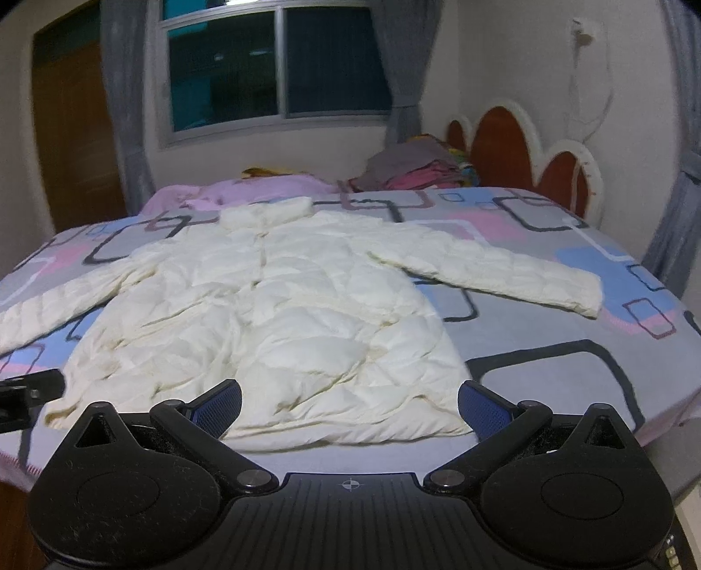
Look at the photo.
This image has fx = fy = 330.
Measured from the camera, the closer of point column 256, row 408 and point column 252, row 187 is point column 256, row 408.
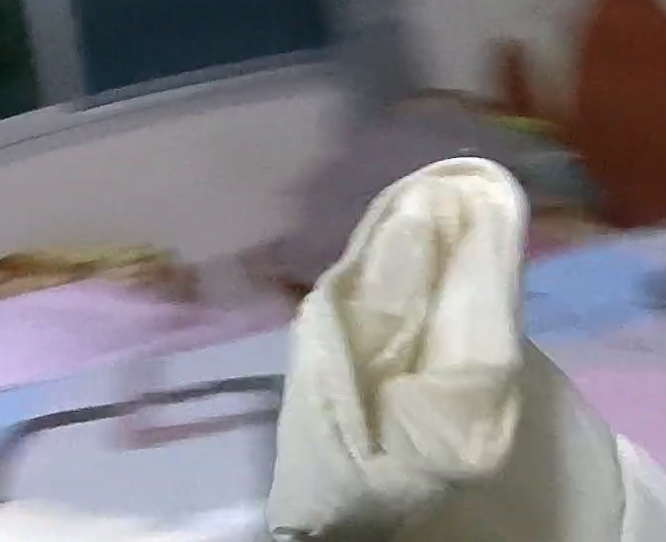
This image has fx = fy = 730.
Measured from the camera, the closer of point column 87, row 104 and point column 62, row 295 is point column 62, row 295.
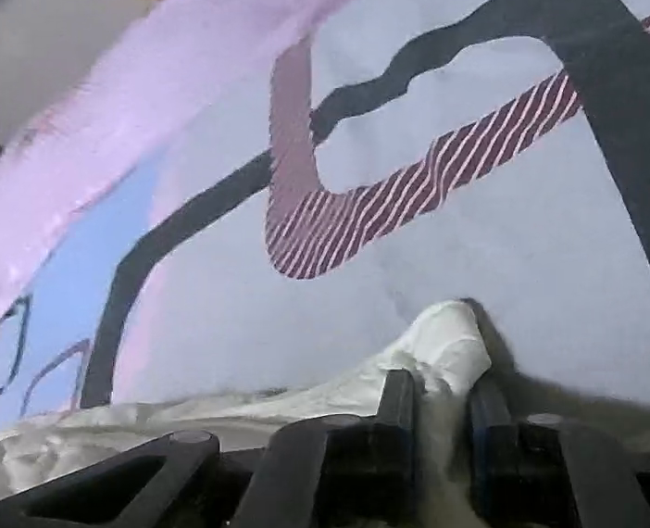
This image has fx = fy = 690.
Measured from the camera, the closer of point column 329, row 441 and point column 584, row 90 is point column 329, row 441.
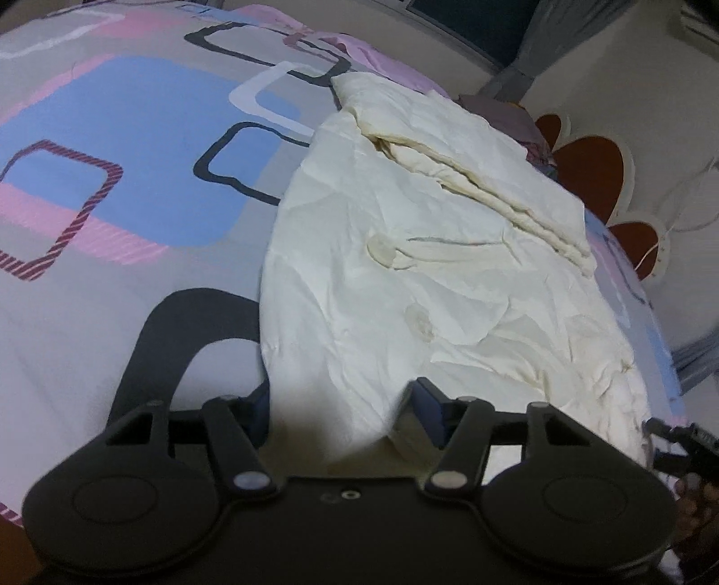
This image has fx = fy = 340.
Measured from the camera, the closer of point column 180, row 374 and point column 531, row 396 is point column 180, row 374.
